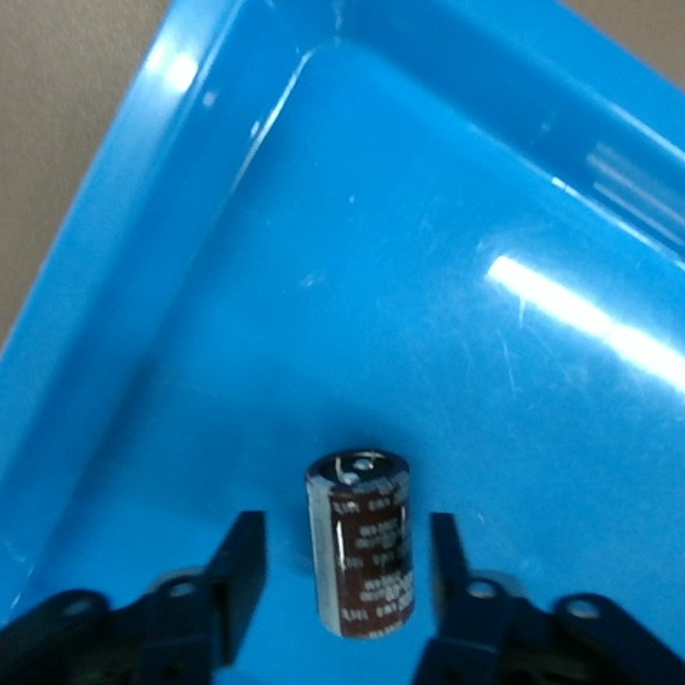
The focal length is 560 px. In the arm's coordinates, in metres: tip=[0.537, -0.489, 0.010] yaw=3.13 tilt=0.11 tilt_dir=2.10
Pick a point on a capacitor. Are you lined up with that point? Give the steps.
Capacitor: pixel (355, 487)
Where the gripper would land: (345, 561)
Error right in the picture ≈ 0.004 m
Error up in the picture ≈ 0.027 m
Picture right, in the arm's axes = (cos(yaw), sin(yaw)) = (cos(3.13), sin(3.13)) = (-1.000, 0.012)
Picture up, in the arm's axes = (-sin(yaw), cos(yaw)) = (-0.012, -1.000)
Move = error right * picture right + error up * picture up = 0.004 * (-1.000, 0.012) + 0.027 * (-0.012, -1.000) = (-0.004, -0.027) m
New position = tip + move = (0.537, -0.489) + (-0.004, -0.027) = (0.533, -0.516) m
Length of the move = sqrt((-0.004)^2 + (-0.027)^2) = 0.027 m
Lined up (within 0.02 m)? 0.027 >= 0.02, so no
